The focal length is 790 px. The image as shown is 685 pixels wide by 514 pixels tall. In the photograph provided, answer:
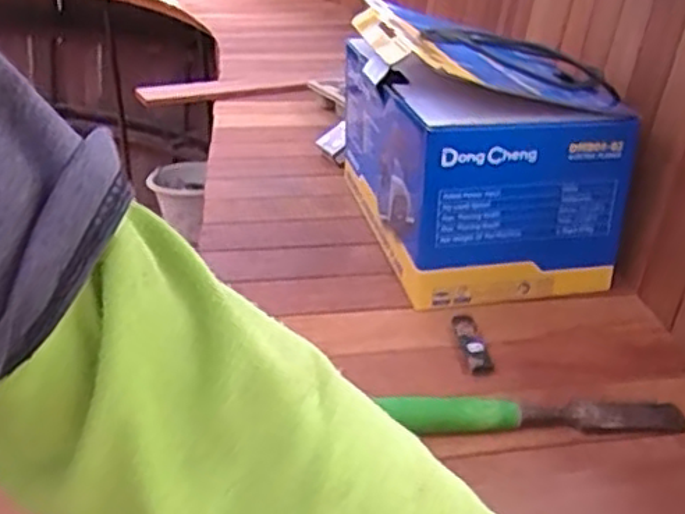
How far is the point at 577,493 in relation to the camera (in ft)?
1.61

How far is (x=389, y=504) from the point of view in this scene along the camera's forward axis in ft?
0.80

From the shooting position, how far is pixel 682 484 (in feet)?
1.60

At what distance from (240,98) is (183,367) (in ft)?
3.58

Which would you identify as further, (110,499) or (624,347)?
(624,347)

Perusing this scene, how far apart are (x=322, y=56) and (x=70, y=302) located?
4.537ft

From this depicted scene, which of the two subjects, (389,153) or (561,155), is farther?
(389,153)

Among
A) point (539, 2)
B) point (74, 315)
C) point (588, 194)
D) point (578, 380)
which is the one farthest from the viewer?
point (539, 2)

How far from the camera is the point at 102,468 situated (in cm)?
22.7

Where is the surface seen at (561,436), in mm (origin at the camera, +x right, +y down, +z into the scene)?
(162, 132, 564)

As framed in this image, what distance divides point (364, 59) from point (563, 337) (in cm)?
36.8

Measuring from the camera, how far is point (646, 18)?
80.2 centimetres

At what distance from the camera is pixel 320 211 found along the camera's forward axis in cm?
93.7

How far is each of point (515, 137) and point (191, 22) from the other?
1.28 m

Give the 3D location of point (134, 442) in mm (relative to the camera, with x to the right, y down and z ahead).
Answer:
(-55, 50, 224)

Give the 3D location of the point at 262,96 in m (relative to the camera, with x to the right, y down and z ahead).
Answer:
(-0.123, -0.260, 1.293)

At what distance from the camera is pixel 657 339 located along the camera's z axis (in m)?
0.68

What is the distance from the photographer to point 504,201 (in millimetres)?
679

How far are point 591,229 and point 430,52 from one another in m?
0.22

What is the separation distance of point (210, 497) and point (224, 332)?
4.8cm

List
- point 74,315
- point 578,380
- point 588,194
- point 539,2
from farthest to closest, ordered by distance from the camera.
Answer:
point 539,2 > point 588,194 > point 578,380 > point 74,315

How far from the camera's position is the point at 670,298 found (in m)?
0.69

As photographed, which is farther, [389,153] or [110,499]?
[389,153]
